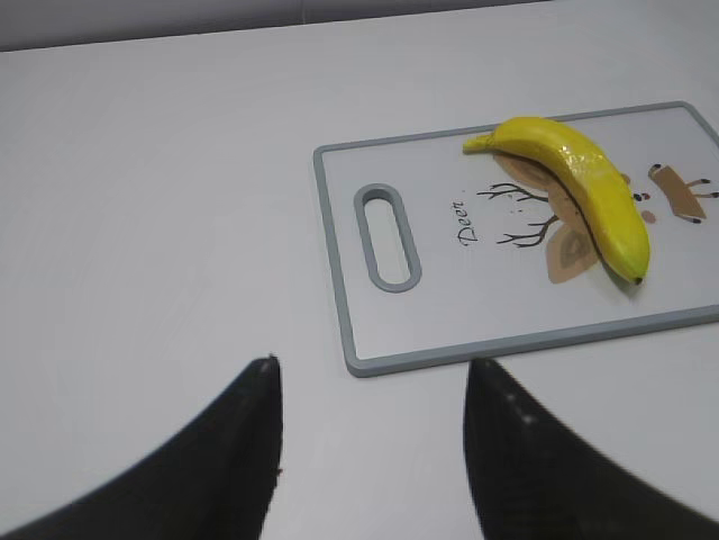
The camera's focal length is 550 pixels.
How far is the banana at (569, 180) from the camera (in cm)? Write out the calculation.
True size ~ 15.6 cm
Endpoints: (500, 125), (648, 242)
Size in pixels = sqrt((648 - 500)**2 + (242 - 125)**2) = 189 px
Depth = focal length * true size / size in pixels = 550 * 15.6 / 189 = 45.4 cm
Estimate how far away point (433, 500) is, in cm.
32.0
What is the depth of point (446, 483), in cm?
32.6
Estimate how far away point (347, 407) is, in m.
0.355
